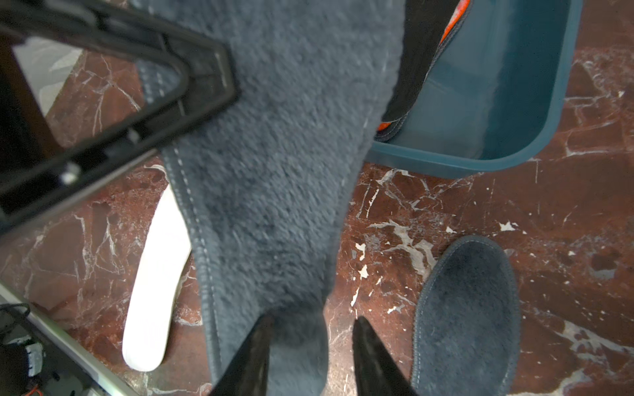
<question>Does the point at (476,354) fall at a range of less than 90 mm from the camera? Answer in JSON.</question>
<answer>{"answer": false}</answer>
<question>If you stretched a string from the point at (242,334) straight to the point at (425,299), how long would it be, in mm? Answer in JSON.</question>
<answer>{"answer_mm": 188}</answer>
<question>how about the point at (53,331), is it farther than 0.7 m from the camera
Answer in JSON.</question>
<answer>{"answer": false}</answer>
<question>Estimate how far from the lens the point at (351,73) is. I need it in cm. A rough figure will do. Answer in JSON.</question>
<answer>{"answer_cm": 7}</answer>
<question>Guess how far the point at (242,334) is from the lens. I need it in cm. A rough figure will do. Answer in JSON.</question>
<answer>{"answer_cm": 9}</answer>
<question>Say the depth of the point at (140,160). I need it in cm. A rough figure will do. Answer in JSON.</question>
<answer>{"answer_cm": 6}</answer>
